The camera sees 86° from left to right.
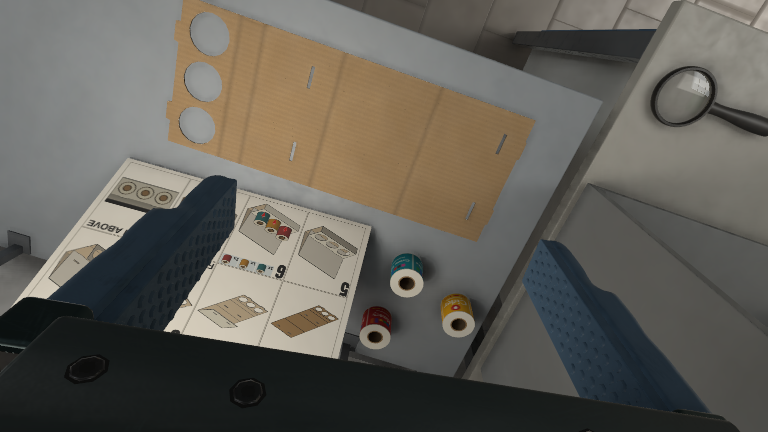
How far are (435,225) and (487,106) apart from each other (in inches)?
8.28

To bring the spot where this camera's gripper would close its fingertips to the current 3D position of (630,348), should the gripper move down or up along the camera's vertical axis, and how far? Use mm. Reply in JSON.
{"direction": "down", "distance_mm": 27}

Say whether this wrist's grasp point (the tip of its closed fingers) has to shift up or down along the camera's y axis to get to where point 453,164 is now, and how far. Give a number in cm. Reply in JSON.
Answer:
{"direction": "up", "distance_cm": 8.8}

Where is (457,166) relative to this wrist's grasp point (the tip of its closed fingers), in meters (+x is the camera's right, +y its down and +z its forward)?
(0.116, -0.085, 0.505)

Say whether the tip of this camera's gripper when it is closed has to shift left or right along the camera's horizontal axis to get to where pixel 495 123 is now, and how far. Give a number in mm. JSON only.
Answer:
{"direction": "right", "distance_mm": 168}

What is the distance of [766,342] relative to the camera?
326 millimetres

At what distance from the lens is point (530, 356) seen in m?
0.659

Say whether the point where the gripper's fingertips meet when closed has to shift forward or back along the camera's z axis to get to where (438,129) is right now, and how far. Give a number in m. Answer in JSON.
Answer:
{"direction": "forward", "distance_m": 0.483}

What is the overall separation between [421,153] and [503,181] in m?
0.140

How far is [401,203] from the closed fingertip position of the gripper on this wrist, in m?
0.539

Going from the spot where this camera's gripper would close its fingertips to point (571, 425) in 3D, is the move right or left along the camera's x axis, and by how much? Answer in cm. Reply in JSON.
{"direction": "right", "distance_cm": 2.7}

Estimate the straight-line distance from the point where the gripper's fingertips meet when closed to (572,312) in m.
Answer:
0.066

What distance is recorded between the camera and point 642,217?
662 millimetres

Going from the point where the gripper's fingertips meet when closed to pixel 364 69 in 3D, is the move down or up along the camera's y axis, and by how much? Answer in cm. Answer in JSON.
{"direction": "up", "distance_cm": 22.2}

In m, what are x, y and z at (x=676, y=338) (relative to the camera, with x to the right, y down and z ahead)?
(0.289, 0.121, 0.407)

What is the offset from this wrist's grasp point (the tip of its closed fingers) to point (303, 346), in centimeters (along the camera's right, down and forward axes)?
(-11.4, 17.5, 42.1)

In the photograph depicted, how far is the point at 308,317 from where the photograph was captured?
598 millimetres

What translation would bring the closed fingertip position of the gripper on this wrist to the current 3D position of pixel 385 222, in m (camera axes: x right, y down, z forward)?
(0.001, 0.005, 0.557)

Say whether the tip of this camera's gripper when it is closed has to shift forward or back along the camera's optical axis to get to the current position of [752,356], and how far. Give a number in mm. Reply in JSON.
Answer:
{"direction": "forward", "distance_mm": 180}

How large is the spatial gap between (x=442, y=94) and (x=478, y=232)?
23.9cm
